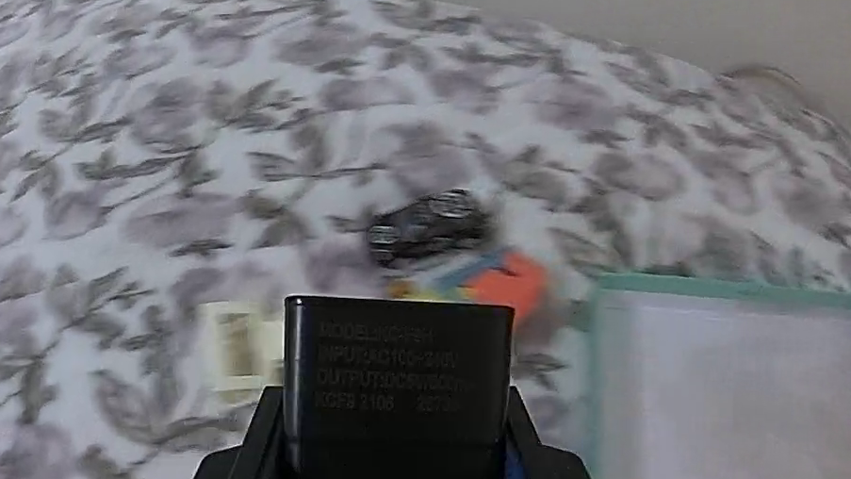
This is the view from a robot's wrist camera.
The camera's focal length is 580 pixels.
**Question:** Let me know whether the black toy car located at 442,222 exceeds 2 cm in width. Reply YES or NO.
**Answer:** YES

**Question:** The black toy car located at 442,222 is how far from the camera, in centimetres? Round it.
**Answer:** About 33 cm

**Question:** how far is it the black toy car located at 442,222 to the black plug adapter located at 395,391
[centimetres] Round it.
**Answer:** About 24 cm

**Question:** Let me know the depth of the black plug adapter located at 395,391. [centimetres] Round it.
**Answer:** About 10 cm

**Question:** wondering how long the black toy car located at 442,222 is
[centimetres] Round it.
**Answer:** About 7 cm

